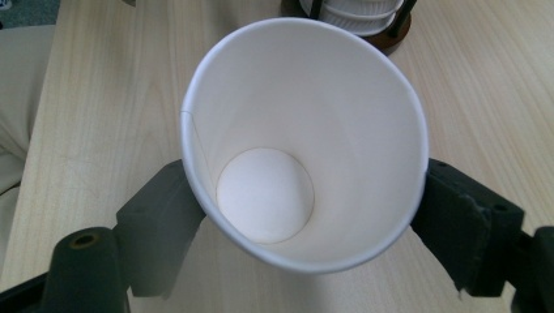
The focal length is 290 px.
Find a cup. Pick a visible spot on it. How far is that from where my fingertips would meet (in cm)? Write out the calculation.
Where the fingertips would meet: at (299, 172), depth ≈ 11.2 cm
Cup: at (307, 145), depth ≈ 15.0 cm
Forward = object depth - fingertip depth = 15.0 - 11.2 = 3.8 cm
Right of the fingertips ≈ 0.7 cm
Down from the fingertips ≈ -1.2 cm
Straight-line distance = √(forward² + right² + down²) = √(3.8² + 0.7² + (-1.2)²) = 4.0 cm
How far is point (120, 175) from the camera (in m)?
0.167
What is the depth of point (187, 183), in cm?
7.8
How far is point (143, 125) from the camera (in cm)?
18.2
